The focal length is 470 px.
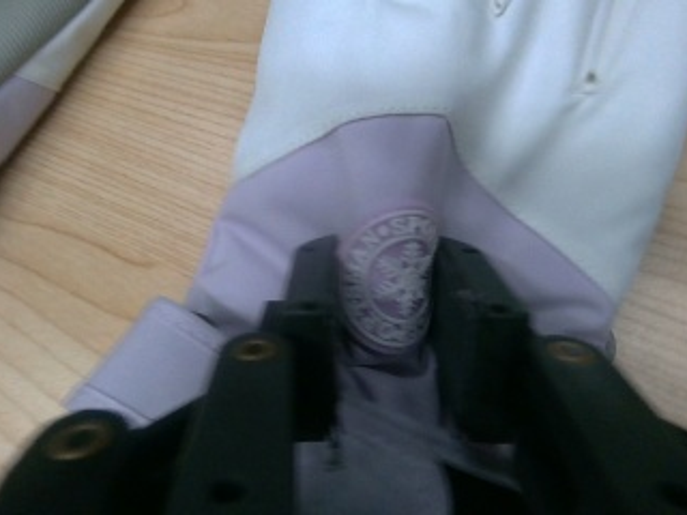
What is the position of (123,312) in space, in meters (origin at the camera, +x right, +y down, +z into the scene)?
(-0.063, 0.016, 0.132)

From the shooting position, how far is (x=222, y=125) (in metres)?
0.152

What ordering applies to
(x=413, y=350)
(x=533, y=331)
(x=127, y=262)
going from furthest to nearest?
1. (x=127, y=262)
2. (x=413, y=350)
3. (x=533, y=331)

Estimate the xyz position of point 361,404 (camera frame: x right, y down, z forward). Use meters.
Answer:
(0.003, 0.028, 0.088)

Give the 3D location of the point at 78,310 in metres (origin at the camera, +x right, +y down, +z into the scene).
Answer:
(-0.077, 0.015, 0.134)

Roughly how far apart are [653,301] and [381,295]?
73 millimetres

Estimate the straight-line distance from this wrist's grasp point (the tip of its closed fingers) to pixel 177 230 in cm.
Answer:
6.5

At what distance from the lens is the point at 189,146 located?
0.151 metres

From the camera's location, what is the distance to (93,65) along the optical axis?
0.170 meters

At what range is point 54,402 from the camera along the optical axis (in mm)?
125

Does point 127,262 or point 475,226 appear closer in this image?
point 475,226

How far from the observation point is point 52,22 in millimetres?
152

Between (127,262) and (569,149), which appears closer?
(569,149)

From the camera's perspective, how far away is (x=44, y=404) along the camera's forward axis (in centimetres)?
12.5

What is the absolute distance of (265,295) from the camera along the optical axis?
10.1 centimetres

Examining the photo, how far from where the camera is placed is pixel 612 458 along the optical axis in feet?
0.161

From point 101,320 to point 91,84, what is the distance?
0.091 metres

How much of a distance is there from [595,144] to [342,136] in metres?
0.051

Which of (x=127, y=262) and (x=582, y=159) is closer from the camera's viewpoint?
(x=582, y=159)

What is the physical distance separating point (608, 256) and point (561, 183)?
0.058ft

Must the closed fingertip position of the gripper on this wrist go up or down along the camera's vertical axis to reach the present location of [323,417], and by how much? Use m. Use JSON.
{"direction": "down", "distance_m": 0.020}

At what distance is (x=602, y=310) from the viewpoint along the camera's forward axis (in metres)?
0.095

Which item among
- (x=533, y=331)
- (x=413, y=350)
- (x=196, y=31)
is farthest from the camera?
(x=196, y=31)

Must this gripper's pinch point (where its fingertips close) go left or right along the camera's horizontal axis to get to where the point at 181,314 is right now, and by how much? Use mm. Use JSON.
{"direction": "left", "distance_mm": 42}

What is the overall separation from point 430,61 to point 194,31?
4.45 inches

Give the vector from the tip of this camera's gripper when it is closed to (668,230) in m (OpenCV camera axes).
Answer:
(0.076, -0.013, 0.008)

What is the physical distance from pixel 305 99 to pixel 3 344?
4.44 inches
